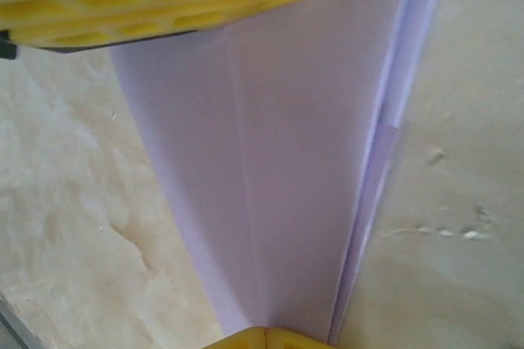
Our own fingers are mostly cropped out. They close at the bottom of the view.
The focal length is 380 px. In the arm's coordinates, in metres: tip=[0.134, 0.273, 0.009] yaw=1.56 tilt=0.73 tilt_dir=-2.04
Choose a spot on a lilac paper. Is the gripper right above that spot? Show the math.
Lilac paper: at (255, 110)
Where the gripper would land: (273, 343)
Gap right in the picture ≈ -0.005 m
Gap up in the picture ≈ 0.057 m
Picture right, in the arm's axes = (cos(yaw), sin(yaw)) = (cos(1.56), sin(1.56)) = (0.011, 1.000)
Picture up, in the arm's axes = (-sin(yaw), cos(yaw)) = (-1.000, 0.011)
Move = gap right · picture right + gap up · picture up = -0.005 · (0.011, 1.000) + 0.057 · (-1.000, 0.011) = (-0.057, -0.004) m
New position = tip + move = (0.134, 0.273) + (-0.057, -0.004) = (0.077, 0.269) m
Length of the move = √((-0.057)² + (-0.004)²) = 0.057 m
Lined up (within 0.02 m)? 0.057 ≥ 0.02, so no
